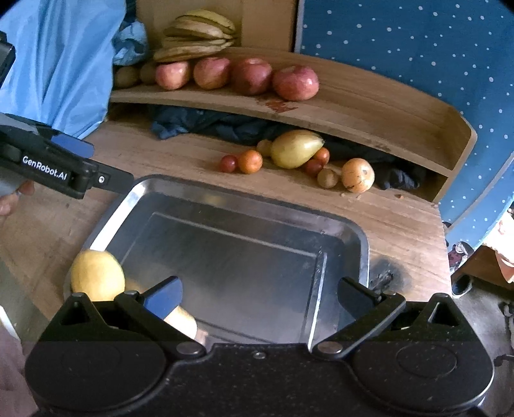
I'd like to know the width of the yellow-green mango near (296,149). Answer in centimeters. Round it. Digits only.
5
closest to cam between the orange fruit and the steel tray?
steel tray
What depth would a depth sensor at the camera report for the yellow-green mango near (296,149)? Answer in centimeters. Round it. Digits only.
29
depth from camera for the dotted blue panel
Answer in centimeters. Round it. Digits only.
26
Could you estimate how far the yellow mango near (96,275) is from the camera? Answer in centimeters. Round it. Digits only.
16
